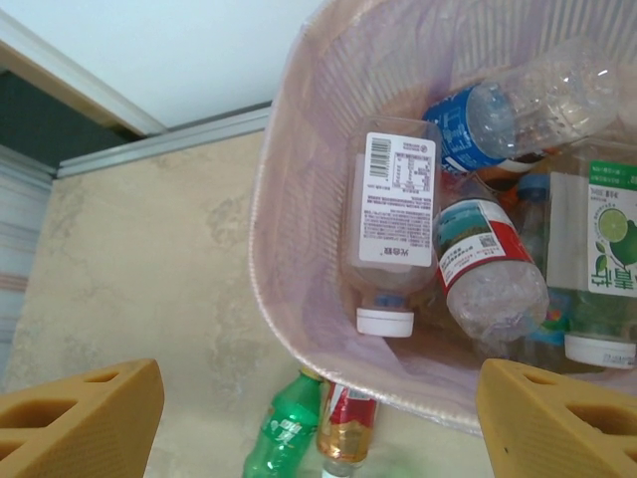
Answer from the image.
Before grasping the green bottle at 291,422, what lateral and vertical alignment move is needed? A rough figure will do. Answer in a sentence.
Answer:
Relative to where the gripper currently aims, the green bottle at 291,422 lies 3 cm left and 30 cm down.
How far the fingers are from the white label at 399,176? A rough figure will do. Answer in a sentence.
Answer:
The white label at 399,176 is located 21 cm from the end effector's fingertips.
how much further does the gripper need to advance to be level with the bin at 372,57
A rough figure will do. Answer in a sentence.
Answer:
The along-axis distance from the fingertips to the bin at 372,57 works out to 23 cm.
What lateral correction lines the TCP up with the bin at 372,57? A rough figure will do. Answer in a sentence.
Answer:
The left-right offset of the bin at 372,57 with respect to the end effector is 4 cm right.
In image space from the wrist cam, does the gripper go up or down toward the bin at 372,57? Answer in a sentence.
Answer:
For pointing at the bin at 372,57, the required shift in the wrist image is up.
